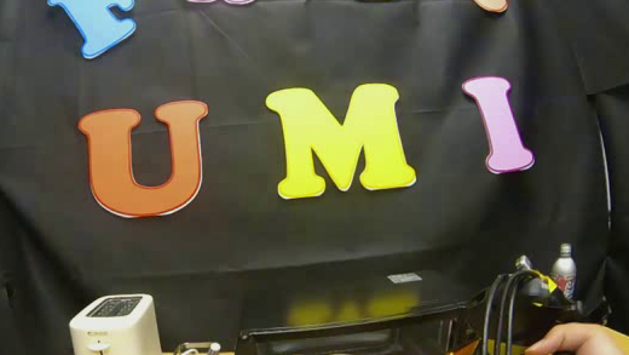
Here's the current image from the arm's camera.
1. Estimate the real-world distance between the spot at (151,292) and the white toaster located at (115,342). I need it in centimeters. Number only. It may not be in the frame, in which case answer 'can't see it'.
30
